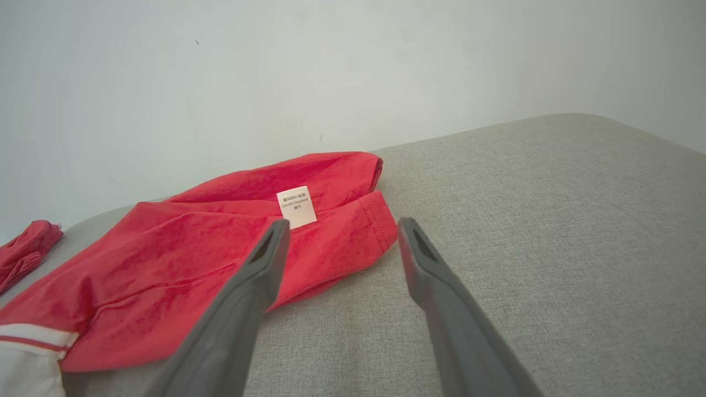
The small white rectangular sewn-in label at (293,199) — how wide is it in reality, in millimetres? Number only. 29
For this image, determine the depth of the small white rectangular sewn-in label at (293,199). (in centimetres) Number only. 24.0
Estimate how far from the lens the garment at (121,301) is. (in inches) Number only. 8.3
